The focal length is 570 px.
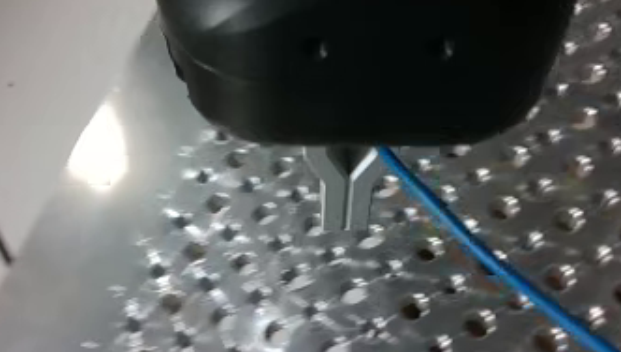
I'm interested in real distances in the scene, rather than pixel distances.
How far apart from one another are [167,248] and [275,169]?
0.050 meters

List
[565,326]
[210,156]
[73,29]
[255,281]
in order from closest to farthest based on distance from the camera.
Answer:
[565,326], [255,281], [210,156], [73,29]

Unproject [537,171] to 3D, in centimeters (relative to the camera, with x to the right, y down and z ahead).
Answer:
(7.8, -0.2, 19.6)

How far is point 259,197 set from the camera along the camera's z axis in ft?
0.698

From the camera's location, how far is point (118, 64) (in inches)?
10.53

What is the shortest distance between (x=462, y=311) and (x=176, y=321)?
95 mm

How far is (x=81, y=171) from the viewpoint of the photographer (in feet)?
0.772

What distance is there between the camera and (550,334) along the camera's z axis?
6.67 inches

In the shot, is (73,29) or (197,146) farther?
(73,29)

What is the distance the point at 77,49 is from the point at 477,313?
22.1cm

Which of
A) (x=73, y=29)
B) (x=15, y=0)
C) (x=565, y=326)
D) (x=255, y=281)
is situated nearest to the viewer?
(x=565, y=326)

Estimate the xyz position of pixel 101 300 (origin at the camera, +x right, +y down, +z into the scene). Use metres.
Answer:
(-0.075, 0.045, 0.204)

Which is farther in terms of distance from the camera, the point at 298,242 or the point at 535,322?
the point at 298,242

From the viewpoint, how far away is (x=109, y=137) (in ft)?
0.793

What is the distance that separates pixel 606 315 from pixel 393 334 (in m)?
0.063

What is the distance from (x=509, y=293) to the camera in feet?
0.582

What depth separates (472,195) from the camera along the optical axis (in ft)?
0.644

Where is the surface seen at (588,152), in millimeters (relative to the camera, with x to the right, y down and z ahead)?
(95, -8, 196)

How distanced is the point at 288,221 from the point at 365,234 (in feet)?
0.094

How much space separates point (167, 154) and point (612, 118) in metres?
0.167

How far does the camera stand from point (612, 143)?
0.642 ft

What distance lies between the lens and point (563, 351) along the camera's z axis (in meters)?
0.166

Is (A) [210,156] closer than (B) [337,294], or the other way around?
(B) [337,294]
